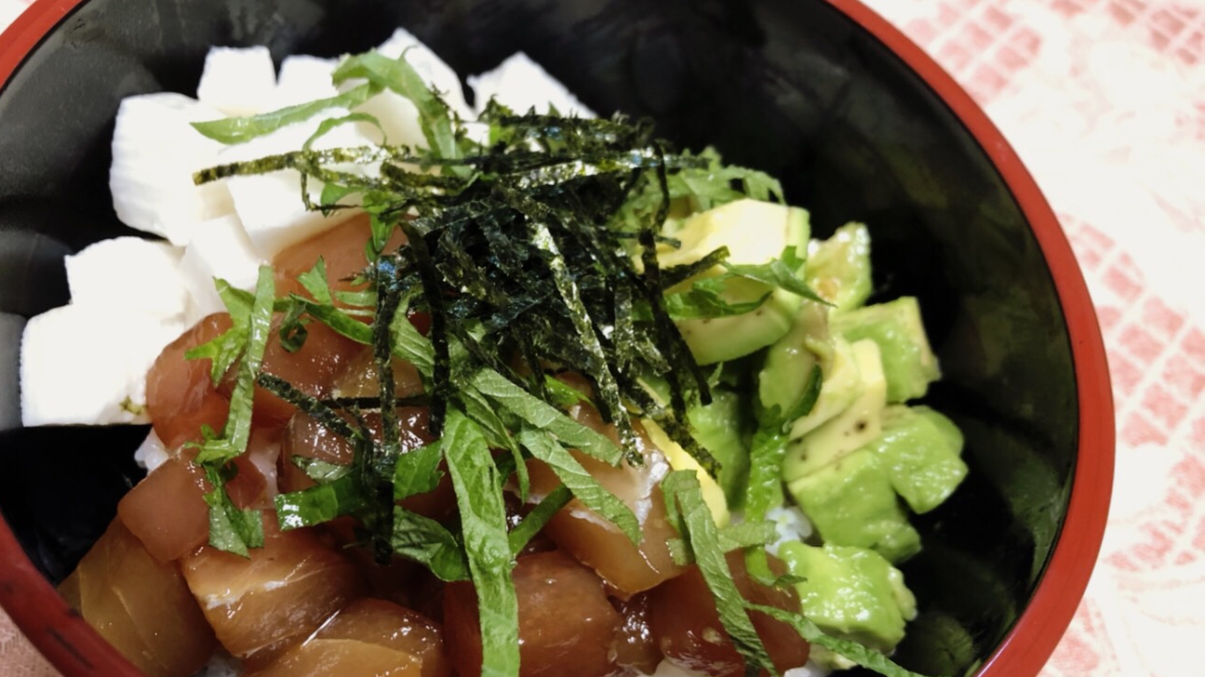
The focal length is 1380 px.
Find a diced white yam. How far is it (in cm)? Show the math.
Location: (88, 365)
Endpoints: (21, 391), (182, 325)
Apparent size = sqrt((182 - 21)^2 + (391 - 325)^2) = 174 px
Physical size ≈ 2.4 cm
Distance from the camera = focal length * physical size / apparent size = 1380 * 2.4 / 174 = 19.0 cm
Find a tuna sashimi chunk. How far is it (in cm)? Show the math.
Location: (272, 588)
Endpoints: (197, 601), (358, 573)
Apparent size = sqrt((358 - 197)^2 + (601 - 573)^2) = 163 px
Physical size ≈ 2.0 cm
Distance from the camera = focal length * physical size / apparent size = 1380 * 2.0 / 163 = 16.9 cm
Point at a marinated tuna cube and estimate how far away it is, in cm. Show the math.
Location: (607, 535)
Endpoints: (580, 404), (640, 590)
Apparent size = sqrt((640 - 580)^2 + (590 - 404)^2) = 195 px
Physical size ≈ 2.5 cm
Distance from the camera = focal length * physical size / apparent size = 1380 * 2.5 / 195 = 17.7 cm
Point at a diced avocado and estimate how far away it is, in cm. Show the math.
Location: (743, 247)
Endpoints: (725, 362), (749, 198)
Apparent size = sqrt((749 - 725)^2 + (362 - 198)^2) = 166 px
Physical size ≈ 2.5 cm
Distance from the camera = focal length * physical size / apparent size = 1380 * 2.5 / 166 = 20.8 cm
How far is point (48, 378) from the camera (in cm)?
18.5
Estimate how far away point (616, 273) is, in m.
0.200
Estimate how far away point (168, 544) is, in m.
0.170
